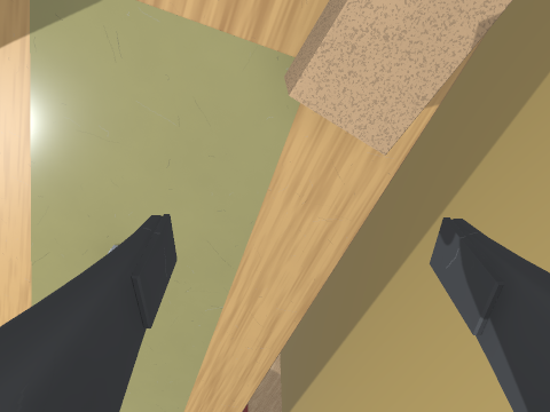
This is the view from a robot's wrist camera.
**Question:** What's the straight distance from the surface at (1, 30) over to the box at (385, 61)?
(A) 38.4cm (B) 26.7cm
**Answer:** (B)

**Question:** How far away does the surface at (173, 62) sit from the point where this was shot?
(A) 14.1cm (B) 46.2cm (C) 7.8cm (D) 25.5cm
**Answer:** (D)

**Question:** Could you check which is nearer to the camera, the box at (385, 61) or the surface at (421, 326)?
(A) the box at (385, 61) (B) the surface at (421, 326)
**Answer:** (A)

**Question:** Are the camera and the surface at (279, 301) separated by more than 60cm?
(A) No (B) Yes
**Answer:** (A)

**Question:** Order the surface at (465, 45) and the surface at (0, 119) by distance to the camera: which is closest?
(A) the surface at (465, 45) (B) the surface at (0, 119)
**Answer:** (A)

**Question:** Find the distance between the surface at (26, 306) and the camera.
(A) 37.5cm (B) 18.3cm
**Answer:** (A)

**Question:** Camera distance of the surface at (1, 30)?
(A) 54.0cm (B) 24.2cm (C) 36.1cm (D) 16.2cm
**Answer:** (B)

